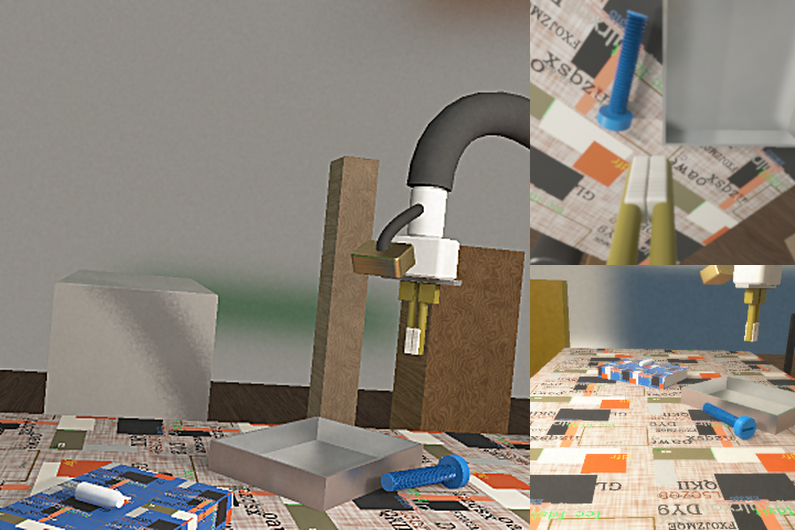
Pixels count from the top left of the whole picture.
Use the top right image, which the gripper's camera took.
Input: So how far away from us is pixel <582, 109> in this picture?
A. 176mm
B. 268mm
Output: B
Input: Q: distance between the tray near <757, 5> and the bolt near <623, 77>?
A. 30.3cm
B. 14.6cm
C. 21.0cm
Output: B
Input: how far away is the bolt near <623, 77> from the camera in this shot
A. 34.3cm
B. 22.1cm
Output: B
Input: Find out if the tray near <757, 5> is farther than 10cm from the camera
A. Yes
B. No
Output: A
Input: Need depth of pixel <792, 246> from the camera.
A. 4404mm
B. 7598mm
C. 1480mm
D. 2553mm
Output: C
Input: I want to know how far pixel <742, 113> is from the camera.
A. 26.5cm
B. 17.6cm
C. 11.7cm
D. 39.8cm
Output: A
